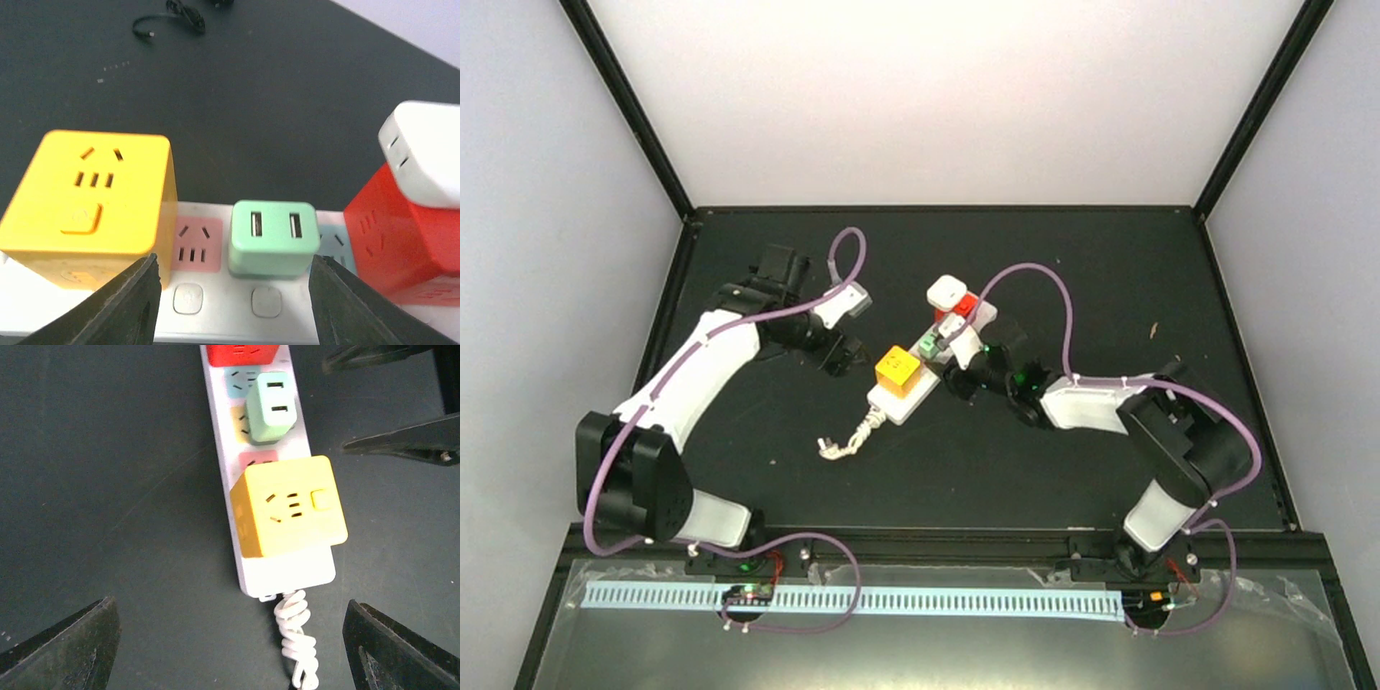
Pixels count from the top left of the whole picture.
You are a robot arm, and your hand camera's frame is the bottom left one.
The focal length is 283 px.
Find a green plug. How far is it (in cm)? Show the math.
Position in the image: (271, 406)
Edge pixels: (266, 372), (275, 441)
Size in pixels = √((275 − 266)² + (441 − 372)²) = 70 px
Physical size ≈ 5.3 cm
Distance = focal length × physical size ÷ size in pixels = 283 × 5.3 ÷ 70 = 21.4 cm
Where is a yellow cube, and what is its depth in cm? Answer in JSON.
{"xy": [291, 507], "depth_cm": 18.1}
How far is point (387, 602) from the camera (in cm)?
27.5
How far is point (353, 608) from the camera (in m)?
0.089
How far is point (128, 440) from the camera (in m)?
0.254
